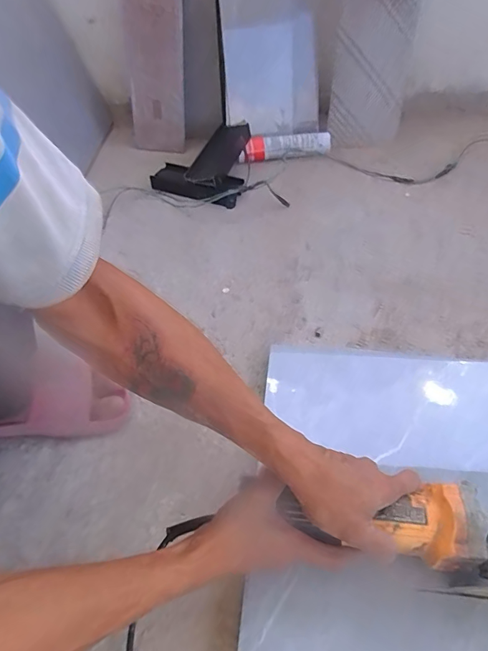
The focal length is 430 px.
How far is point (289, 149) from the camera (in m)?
0.971
